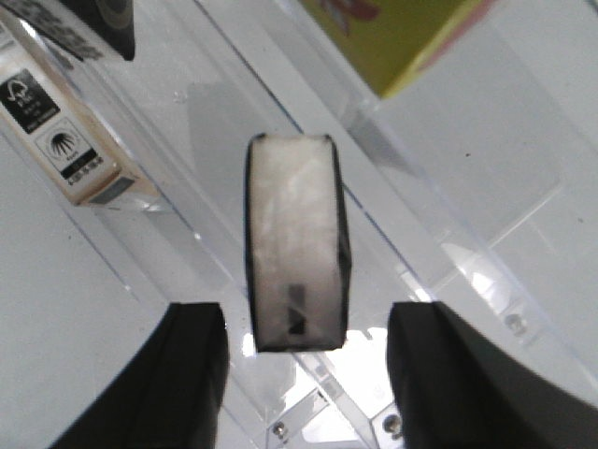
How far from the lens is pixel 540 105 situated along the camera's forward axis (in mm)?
276

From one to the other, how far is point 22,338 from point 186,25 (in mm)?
196

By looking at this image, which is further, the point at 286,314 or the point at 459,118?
the point at 459,118

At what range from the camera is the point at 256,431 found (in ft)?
0.862

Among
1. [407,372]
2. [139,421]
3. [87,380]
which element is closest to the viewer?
[139,421]

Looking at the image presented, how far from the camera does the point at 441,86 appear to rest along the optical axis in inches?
10.77

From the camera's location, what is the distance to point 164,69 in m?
0.261

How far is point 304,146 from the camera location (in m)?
0.115

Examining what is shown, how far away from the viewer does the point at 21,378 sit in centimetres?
25.6

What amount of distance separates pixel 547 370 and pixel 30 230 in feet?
1.007

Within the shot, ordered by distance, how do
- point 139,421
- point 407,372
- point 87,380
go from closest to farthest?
point 139,421
point 407,372
point 87,380

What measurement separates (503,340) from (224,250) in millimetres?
171

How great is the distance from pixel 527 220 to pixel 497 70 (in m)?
0.090

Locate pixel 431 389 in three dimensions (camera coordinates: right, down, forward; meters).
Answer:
(0.025, 0.033, 0.087)

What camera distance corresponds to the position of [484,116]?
0.274 meters

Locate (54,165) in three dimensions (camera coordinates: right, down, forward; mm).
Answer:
(-90, -18, 174)

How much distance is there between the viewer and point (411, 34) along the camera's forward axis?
9.6 cm

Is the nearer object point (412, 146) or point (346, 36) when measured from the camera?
point (346, 36)

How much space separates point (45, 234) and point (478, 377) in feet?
0.805

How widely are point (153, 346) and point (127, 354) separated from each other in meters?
0.182

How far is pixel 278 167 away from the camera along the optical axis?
114 millimetres

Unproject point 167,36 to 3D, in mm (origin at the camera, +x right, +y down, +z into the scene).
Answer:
(-72, -99, 261)

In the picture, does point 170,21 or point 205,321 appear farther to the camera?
point 170,21
